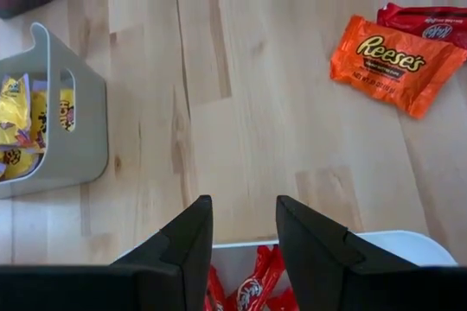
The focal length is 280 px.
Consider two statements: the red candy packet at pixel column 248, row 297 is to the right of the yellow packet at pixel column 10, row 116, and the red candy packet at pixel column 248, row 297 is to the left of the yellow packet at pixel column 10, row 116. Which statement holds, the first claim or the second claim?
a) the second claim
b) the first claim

b) the first claim

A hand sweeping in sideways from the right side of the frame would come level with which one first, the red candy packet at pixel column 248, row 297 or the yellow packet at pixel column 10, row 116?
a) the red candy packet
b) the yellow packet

a) the red candy packet

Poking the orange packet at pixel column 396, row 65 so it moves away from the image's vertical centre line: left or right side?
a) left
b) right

a) left

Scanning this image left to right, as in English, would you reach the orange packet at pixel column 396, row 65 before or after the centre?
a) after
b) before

a) after

